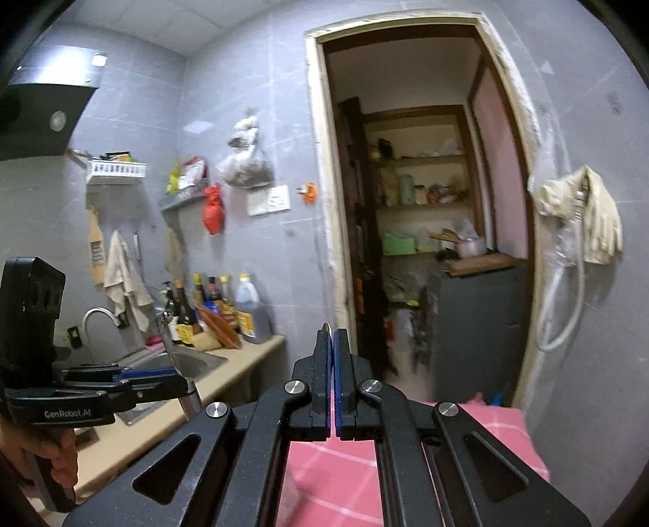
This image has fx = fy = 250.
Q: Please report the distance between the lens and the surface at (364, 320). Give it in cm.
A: 161.6 cm
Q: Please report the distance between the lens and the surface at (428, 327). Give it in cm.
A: 141.4 cm
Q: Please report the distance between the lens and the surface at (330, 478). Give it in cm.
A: 30.6 cm
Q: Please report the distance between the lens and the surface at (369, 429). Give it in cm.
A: 6.5 cm
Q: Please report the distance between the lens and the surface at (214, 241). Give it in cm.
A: 97.3 cm
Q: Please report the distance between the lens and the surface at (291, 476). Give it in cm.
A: 25.3 cm
